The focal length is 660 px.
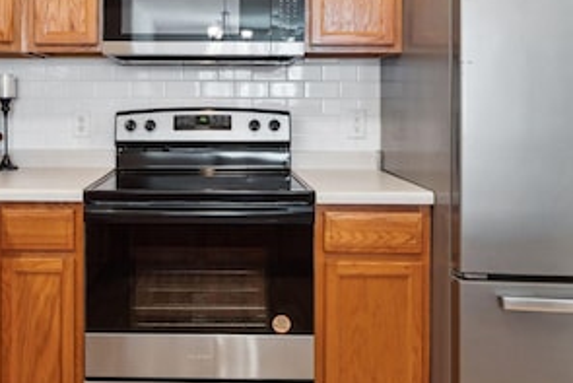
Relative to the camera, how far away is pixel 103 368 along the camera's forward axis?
7.17 feet

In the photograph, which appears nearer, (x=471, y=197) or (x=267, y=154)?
(x=471, y=197)

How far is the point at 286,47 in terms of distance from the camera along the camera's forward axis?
2.41 m

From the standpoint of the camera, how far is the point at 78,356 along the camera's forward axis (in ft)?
7.20

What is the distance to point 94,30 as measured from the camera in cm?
238

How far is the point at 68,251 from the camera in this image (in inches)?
85.0

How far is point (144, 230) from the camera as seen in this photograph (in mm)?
2164

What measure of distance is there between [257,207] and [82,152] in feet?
3.19

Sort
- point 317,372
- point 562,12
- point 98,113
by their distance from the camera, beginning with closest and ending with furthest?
point 562,12
point 317,372
point 98,113

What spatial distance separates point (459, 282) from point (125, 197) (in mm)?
1055

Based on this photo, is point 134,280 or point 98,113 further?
point 98,113

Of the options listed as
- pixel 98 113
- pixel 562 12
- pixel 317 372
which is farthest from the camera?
pixel 98 113

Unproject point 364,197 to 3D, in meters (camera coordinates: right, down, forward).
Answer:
(0.25, 0.01, 2.23)

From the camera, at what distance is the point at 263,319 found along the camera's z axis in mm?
2239

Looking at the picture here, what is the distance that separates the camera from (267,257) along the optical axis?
2.22m

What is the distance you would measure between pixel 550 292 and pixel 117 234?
4.30ft

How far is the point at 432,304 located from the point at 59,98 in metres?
1.68

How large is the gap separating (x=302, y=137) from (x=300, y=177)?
35cm

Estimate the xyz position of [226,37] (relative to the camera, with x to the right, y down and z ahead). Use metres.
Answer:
(-0.22, -0.57, 2.37)

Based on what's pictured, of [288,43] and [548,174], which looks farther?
[288,43]

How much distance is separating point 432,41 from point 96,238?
1275 millimetres

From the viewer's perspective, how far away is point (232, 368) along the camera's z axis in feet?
7.30

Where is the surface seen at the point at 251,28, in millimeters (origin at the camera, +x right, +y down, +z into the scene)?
(-130, -601, 2378)
